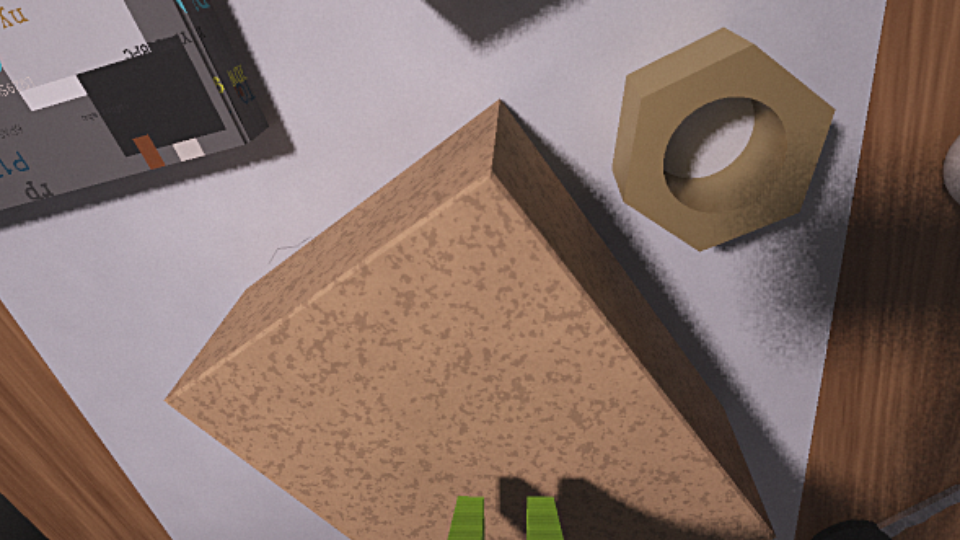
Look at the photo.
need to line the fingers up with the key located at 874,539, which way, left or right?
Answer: right
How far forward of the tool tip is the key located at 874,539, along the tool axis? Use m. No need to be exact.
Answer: ~0.05 meters
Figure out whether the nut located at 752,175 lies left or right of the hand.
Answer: right
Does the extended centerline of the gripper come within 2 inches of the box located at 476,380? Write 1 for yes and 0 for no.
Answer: 1
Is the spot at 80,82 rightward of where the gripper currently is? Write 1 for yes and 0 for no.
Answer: 0
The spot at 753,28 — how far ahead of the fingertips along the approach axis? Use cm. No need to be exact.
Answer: ~6 centimeters
